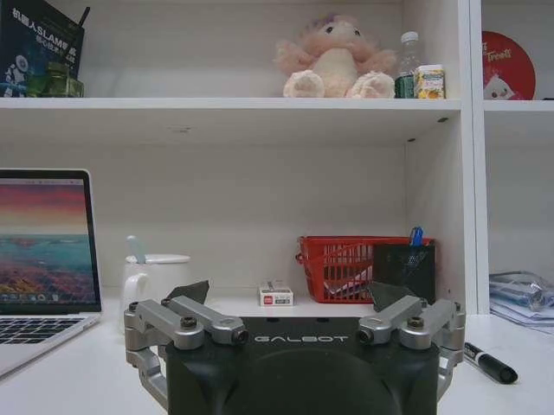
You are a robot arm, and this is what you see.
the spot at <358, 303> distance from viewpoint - 60 cm.
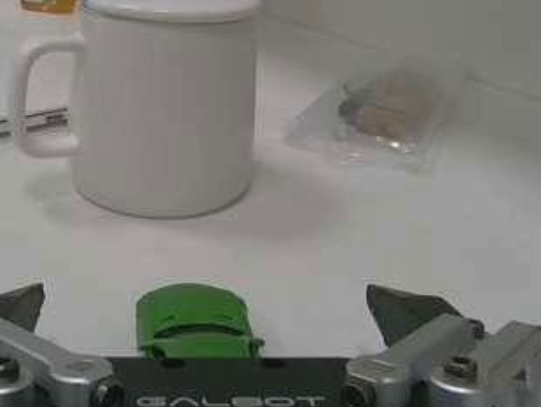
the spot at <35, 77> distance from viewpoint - 44 cm.
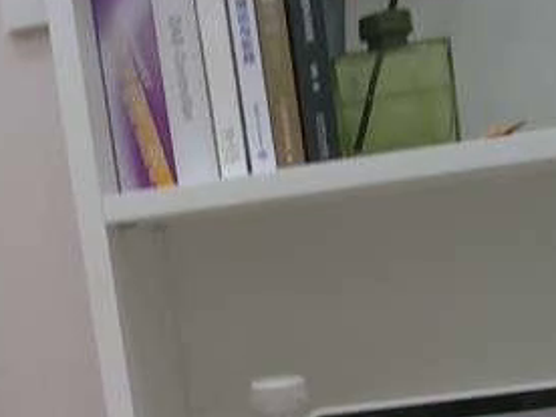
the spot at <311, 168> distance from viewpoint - 52 cm.
